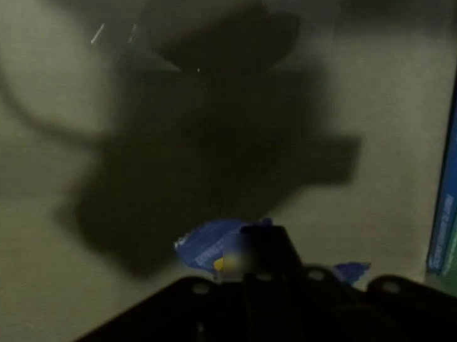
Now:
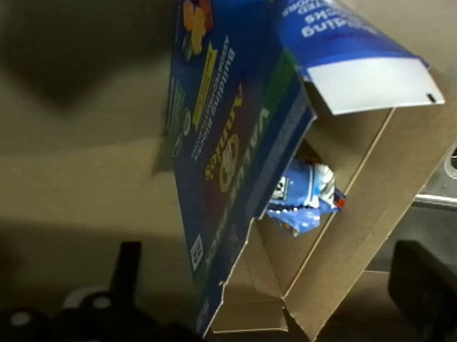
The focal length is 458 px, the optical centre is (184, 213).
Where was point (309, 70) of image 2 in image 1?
out of view
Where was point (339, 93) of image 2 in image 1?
out of view
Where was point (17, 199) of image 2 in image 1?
out of view
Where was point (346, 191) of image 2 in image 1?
out of view
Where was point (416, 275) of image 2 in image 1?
on the gripper
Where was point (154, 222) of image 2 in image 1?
out of view
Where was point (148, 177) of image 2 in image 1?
hidden
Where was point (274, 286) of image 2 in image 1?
out of view
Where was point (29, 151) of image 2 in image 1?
hidden
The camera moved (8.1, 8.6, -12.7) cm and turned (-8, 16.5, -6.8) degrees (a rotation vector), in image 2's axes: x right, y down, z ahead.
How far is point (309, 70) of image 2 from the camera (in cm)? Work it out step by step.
Same point in image 1: out of view, so can't triangulate
Depth by eye ≈ 19.0 cm
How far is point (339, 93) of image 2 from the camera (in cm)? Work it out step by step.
Same point in image 1: out of view, so can't triangulate
Depth by eye ≈ 18.2 cm
